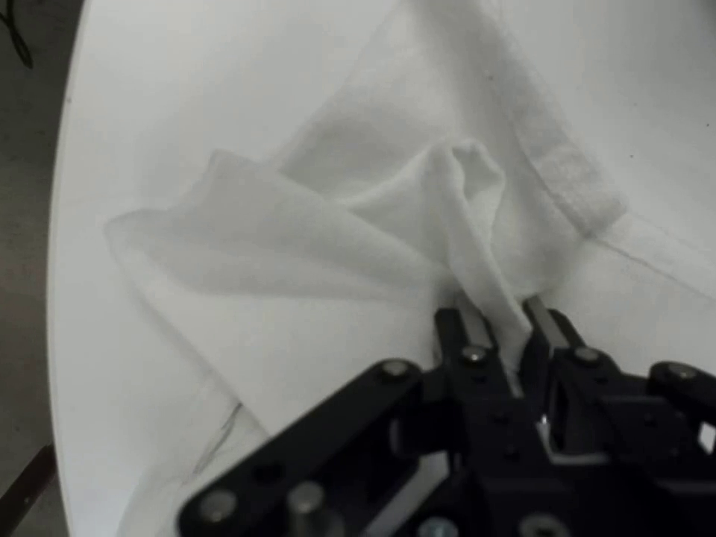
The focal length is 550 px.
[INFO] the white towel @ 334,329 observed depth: 182 mm.
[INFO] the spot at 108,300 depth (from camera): 194 mm.
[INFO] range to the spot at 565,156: 170 mm.
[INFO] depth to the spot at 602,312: 172 mm.
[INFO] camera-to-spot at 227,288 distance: 181 mm.
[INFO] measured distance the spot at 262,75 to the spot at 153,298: 81 mm.
